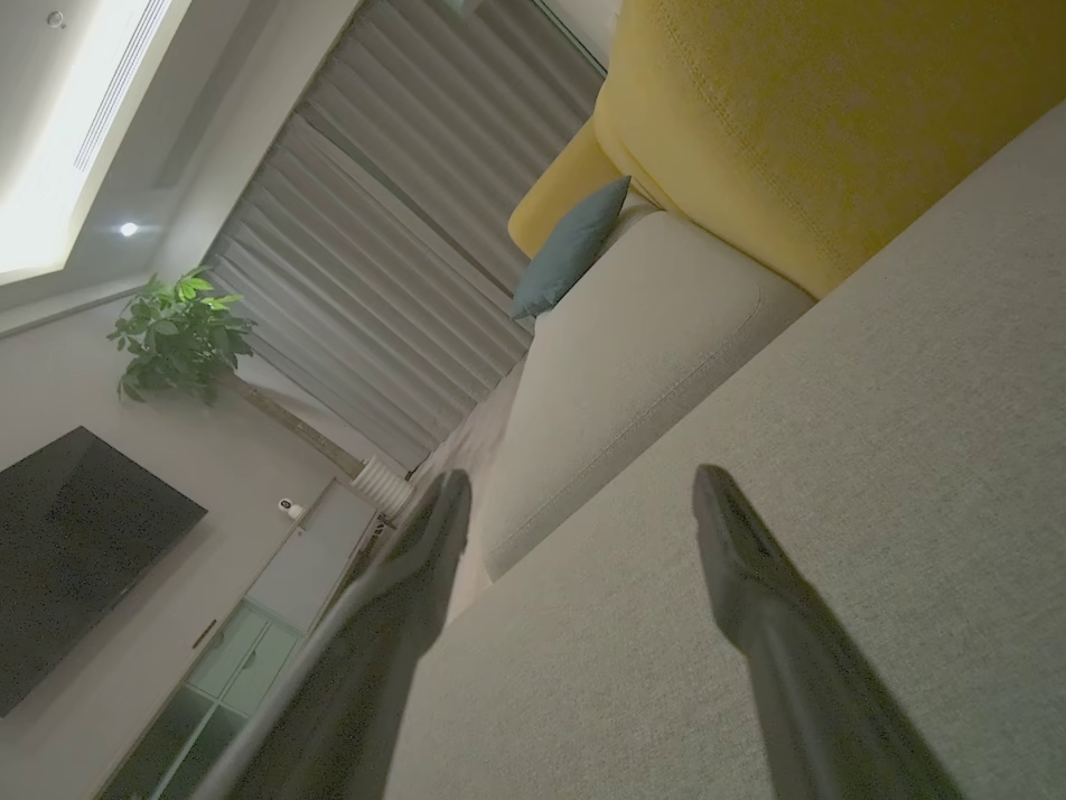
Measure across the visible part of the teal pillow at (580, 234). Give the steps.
Actual size: about 51.4 cm
Edge pixels: (526, 316), (617, 180)
Apparent size = sqrt((617 - 526)^2 + (316 - 180)^2) = 164 px
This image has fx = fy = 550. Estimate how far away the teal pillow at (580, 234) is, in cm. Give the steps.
Distance from the camera = focal length * actual size / apparent size = 550 * 51.4 / 164 = 172.4 cm
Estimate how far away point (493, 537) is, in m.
0.790
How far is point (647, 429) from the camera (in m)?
0.664
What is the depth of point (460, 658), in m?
0.497
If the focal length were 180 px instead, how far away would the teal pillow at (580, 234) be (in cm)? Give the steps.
Distance from the camera = focal length * actual size / apparent size = 180 * 51.4 / 164 = 56.4 cm
